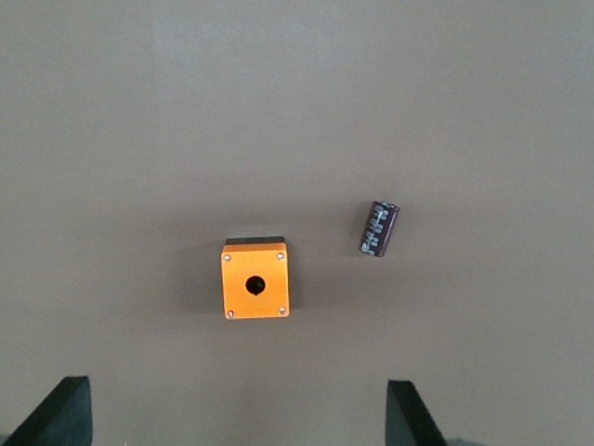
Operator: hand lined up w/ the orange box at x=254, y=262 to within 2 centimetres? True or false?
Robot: False.
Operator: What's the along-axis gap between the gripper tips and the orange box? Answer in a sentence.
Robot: Ignoring sideways offset, the orange box is ahead of the fingertips along the gripper's pointing direction by 39 centimetres.
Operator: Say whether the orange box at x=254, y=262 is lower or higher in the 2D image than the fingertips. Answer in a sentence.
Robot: In the 2D image, the orange box at x=254, y=262 appears higher than the fingertips.
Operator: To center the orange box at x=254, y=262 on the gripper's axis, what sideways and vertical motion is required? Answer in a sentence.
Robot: The alignment correction needed for the orange box at x=254, y=262 in the tool frame is 1 centimetre left and 4 centimetres down.
